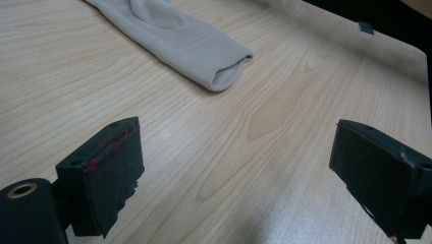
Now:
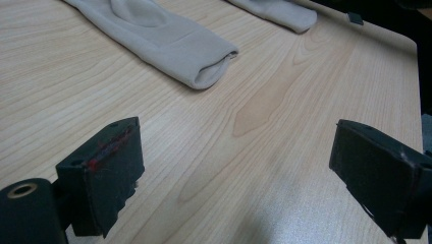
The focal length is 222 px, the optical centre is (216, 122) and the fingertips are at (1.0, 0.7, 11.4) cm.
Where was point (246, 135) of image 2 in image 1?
[261, 138]
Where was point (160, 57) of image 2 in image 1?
[178, 58]
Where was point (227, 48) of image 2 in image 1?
[242, 52]
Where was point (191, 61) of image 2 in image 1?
[207, 63]
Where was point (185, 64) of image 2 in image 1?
[202, 66]
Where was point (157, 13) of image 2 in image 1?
[175, 15]
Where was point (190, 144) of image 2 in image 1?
[207, 144]
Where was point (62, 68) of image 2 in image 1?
[83, 65]
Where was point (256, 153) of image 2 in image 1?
[271, 155]
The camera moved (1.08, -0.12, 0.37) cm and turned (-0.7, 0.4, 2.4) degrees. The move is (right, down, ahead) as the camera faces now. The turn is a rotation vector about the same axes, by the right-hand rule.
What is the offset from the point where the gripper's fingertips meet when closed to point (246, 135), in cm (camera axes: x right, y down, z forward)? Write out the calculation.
In image 1: (261, 138)
Lens distortion: small
Without the rotation = (261, 138) rotated by (0.7, -0.4, -2.4) degrees = (260, 133)
Parallax in x = 260 - 246 = 14 px
Pixels from centre = 260 - 216 = 44 px
Depth = (focal length * move right - pixels from centre * move ahead) / parallax = (222 * 1.08 - 44 * 0.37) / 14 = (239.76 - 16.28) / 14 = 223.48 / 14 = 16.0 cm
Right of the camera = (x - centre x) * depth / focal length = (246 - 216) * 16.0 / 222 = 2.2 cm
Down from the camera = (y - centre y) * depth / focal length = (135 - 122) * 16.0 / 222 = 0.9 cm
From the fingertips = (right, down, depth) - fingertips = (2.2, 0.9, 16.0) - (1.0, 0.7, 11.4) = (1.2, 0.2, 4.6) cm
Between the fingers? no
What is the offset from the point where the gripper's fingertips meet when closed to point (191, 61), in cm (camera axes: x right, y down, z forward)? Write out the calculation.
In image 1: (207, 63)
Lens distortion: small
Without the rotation = (207, 63) rotated by (0.7, -0.4, -2.4) degrees = (203, 61)
Parallax in x = 203 - 191 = 12 px
Pixels from centre = 203 - 216 = -13 px
Depth = (focal length * move right - pixels from centre * move ahead) / parallax = (222 * 1.08 - (-13) * 0.37) / 12 = (239.76 - (-4.81)) / 12 = 244.57 / 12 = 20.4 cm
Right of the camera = (x - centre x) * depth / focal length = (191 - 216) * 20.4 / 222 = -2.3 cm
Down from the camera = (y - centre y) * depth / focal length = (61 - 122) * 20.4 / 222 = -5.6 cm
From the fingertips = (right, down, depth) - fingertips = (-2.3, -5.6, 20.4) - (1.0, 0.7, 11.4) = (-3.3, -6.3, 9.0) cm
Between the fingers? no
